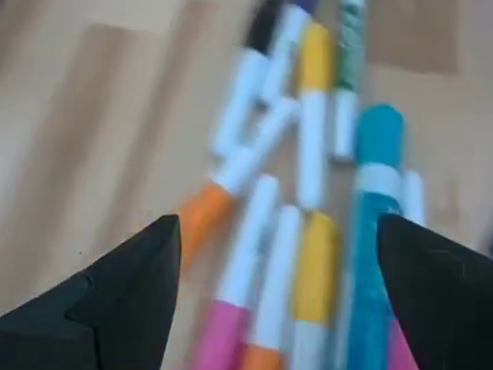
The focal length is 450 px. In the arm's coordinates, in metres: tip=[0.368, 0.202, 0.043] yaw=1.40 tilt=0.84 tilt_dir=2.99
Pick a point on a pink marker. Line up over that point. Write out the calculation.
Pink marker: pixel (221, 342)
Where the gripper would land: (270, 272)
Error right in the picture ≈ -0.015 m
Error up in the picture ≈ -0.022 m
Picture right, in the arm's axes = (cos(yaw), sin(yaw)) = (cos(1.40), sin(1.40)) = (0.170, 0.985)
Picture up, in the arm's axes = (-sin(yaw), cos(yaw)) = (-0.985, 0.170)
Move = error right · picture right + error up · picture up = -0.015 · (0.170, 0.985) + (-0.022) · (-0.985, 0.170) = (0.019, -0.019) m
Goal = tip + move = (0.368, 0.202) + (0.019, -0.019) = (0.387, 0.183) m
Length of the move = √(0.019² + (-0.019)²) = 0.027 m
Lined up before the move (within 0.02 m)? 0.027 ≥ 0.02, so no
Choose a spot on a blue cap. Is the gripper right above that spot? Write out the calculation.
Blue cap: pixel (381, 120)
Where the gripper would land: (270, 272)
Error right in the picture ≈ 0.045 m
Error up in the picture ≈ 0.057 m
Picture right, in the arm's axes = (cos(yaw), sin(yaw)) = (cos(1.40), sin(1.40)) = (0.170, 0.985)
Picture up, in the arm's axes = (-sin(yaw), cos(yaw)) = (-0.985, 0.170)
Move = error right · picture right + error up · picture up = 0.045 · (0.170, 0.985) + 0.057 · (-0.985, 0.170) = (-0.048, 0.054) m
Goal = tip + move = (0.368, 0.202) + (-0.048, 0.054) = (0.320, 0.256) m
Length of the move = √((-0.048)² + 0.054²) = 0.072 m
Lined up (within 0.02 m)? 0.072 ≥ 0.02, so no
